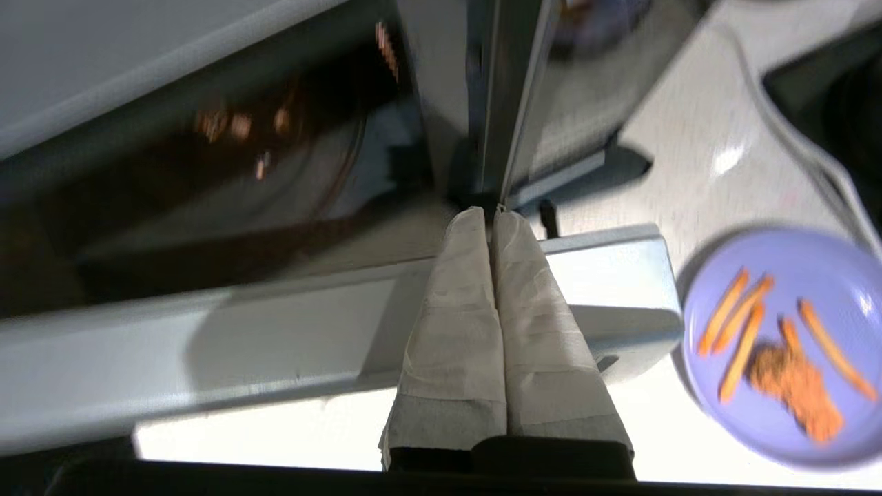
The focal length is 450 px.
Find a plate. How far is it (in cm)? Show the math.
Position in the image: (825, 273)
Edge pixels: (782, 229), (782, 460)
Size in the image = 460 - 229 = 231 px
Physical size ~ 17.9 cm
Depth = focal length * physical size / size in the image = 450 * 17.9 / 231 = 34.9 cm
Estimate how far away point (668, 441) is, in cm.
35.7
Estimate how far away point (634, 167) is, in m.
0.37
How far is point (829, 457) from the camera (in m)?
0.33
